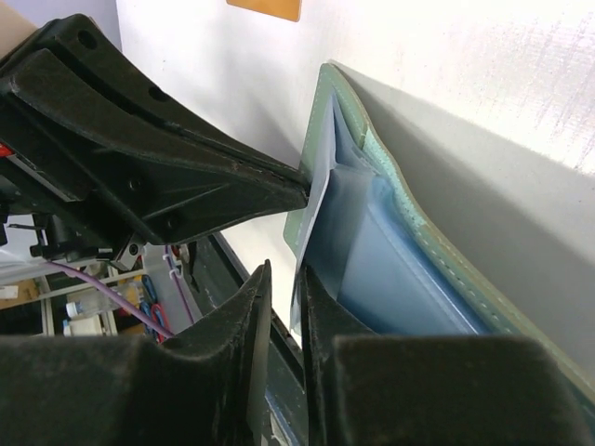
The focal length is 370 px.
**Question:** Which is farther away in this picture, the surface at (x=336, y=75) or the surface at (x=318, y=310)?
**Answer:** The surface at (x=336, y=75).

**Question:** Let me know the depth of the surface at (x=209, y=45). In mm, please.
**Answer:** 261 millimetres.

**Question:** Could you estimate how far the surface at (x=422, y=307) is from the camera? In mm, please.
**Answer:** 122 millimetres.

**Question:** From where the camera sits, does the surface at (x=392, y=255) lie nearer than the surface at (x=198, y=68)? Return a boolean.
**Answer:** True

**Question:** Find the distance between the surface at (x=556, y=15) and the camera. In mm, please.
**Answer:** 84 millimetres.

